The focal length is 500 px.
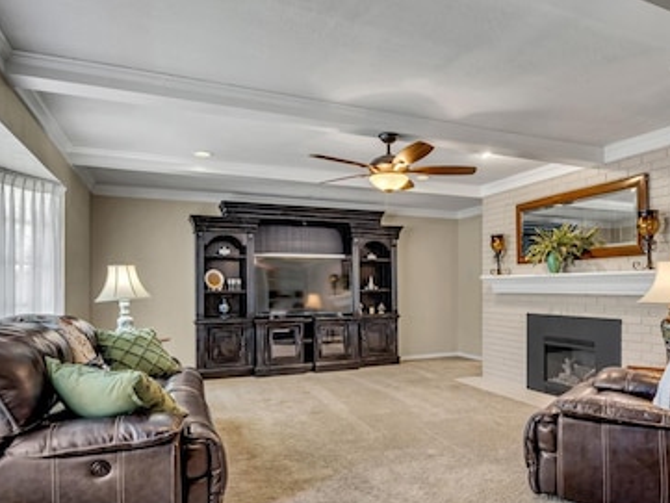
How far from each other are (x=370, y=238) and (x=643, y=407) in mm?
5236

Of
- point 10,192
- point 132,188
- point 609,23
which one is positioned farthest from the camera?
point 132,188

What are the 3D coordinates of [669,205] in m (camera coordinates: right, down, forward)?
(2.75, -0.38, 3.85)

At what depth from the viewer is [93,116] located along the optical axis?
412 centimetres

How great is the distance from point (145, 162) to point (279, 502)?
377 centimetres

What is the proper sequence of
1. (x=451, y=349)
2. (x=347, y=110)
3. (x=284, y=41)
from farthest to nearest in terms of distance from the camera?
1. (x=451, y=349)
2. (x=347, y=110)
3. (x=284, y=41)

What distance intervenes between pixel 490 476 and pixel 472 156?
10.4 ft

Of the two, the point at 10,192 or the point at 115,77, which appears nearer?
the point at 115,77

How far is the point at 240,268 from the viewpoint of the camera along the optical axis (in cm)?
703

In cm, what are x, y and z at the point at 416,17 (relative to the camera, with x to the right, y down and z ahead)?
(40, -110, 245)

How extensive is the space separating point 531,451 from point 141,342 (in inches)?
114

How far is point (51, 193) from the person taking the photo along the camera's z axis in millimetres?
4786

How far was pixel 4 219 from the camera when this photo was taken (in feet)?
13.7

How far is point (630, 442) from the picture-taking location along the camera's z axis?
7.21ft

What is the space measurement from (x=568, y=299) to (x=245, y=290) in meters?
4.04

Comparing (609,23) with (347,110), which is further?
(347,110)

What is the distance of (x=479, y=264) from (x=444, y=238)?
73 cm

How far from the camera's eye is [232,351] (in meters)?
6.52

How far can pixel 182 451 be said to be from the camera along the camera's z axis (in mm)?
2330

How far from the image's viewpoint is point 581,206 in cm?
477

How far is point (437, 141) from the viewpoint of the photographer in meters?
4.01

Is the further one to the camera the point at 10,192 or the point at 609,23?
the point at 10,192

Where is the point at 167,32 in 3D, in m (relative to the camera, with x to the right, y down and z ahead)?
(-0.81, -1.08, 2.74)
